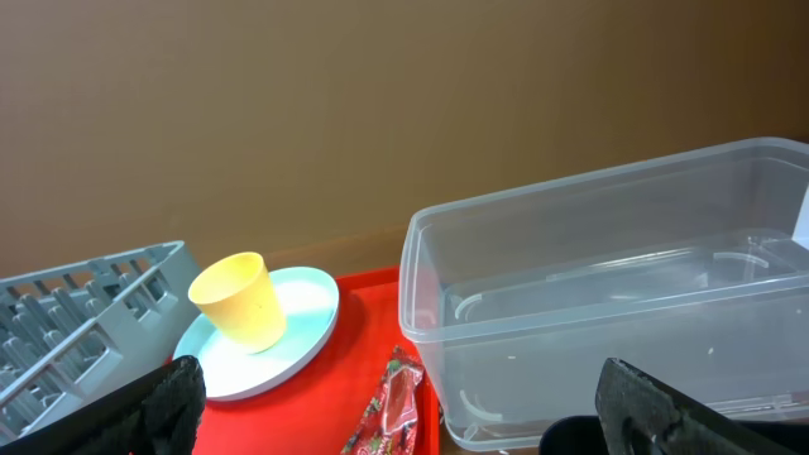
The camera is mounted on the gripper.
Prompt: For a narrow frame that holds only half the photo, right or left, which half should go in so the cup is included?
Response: left

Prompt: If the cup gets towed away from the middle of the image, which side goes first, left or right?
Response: left

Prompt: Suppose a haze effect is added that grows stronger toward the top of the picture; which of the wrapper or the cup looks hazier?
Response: the cup

